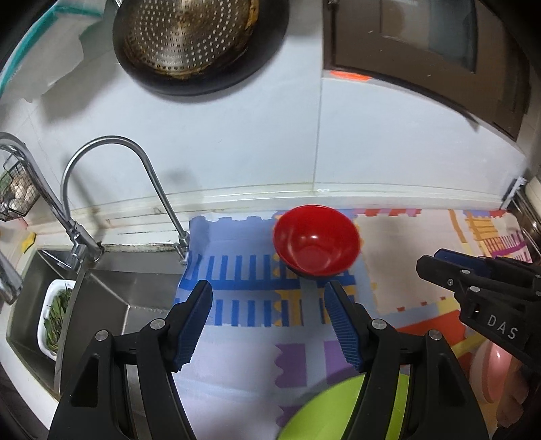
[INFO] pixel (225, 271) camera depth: 307 mm
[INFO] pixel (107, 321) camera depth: 262 mm
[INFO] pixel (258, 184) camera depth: 343 mm
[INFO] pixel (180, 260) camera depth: 295 mm
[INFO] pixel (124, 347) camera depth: 58 mm
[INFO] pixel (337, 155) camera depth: 300 mm
